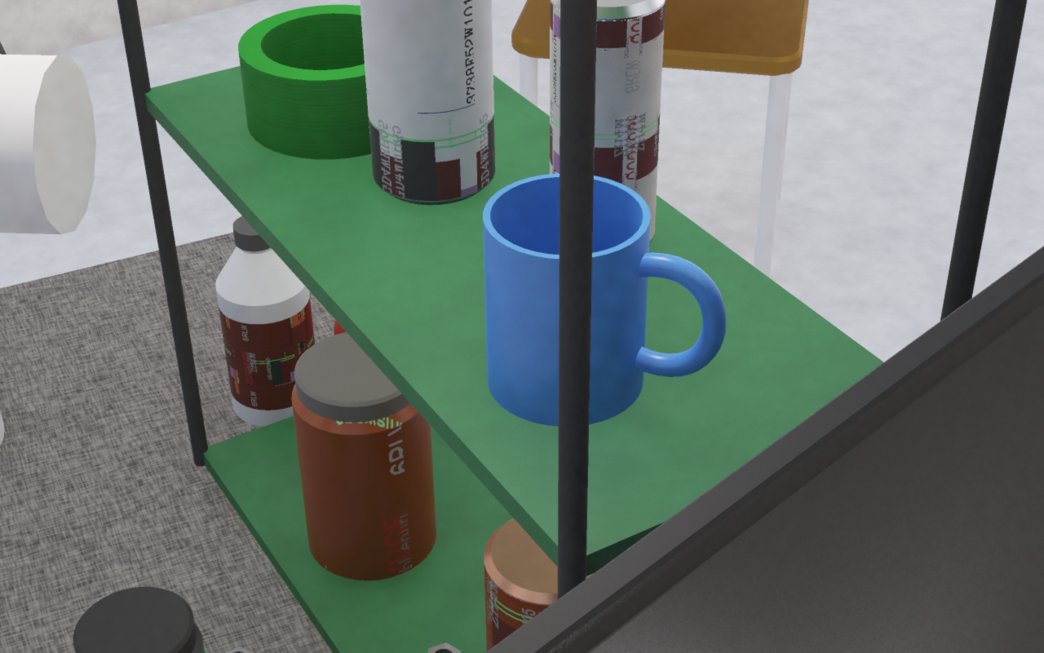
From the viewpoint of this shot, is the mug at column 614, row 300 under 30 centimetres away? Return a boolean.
false
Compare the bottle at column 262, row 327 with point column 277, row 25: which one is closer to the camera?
point column 277, row 25
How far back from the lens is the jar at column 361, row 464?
92.4 centimetres
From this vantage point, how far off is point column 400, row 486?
94.4 centimetres
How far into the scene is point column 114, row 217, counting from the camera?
283.4 centimetres
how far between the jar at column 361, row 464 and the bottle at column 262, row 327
19.8 centimetres
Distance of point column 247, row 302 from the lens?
107.3 centimetres
